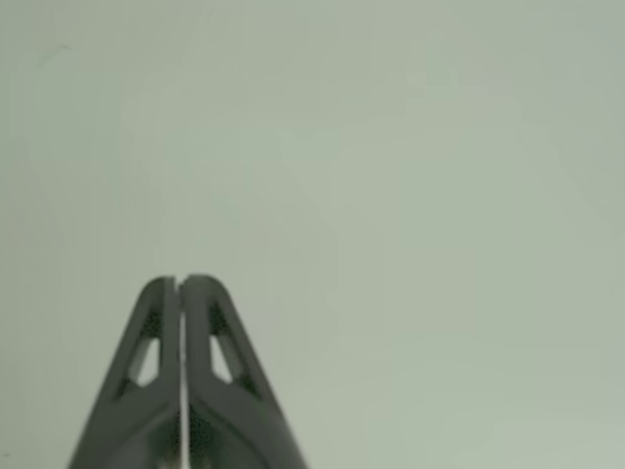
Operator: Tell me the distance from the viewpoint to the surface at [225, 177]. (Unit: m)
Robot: 0.688 metres
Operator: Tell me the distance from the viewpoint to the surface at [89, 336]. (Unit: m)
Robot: 0.766 metres
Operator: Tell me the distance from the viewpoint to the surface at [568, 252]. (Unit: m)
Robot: 0.795 metres
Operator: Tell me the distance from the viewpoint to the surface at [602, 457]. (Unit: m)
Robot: 0.976 metres
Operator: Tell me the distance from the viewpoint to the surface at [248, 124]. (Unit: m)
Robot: 0.663 metres
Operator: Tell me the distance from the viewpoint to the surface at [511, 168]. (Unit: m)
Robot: 0.731 metres
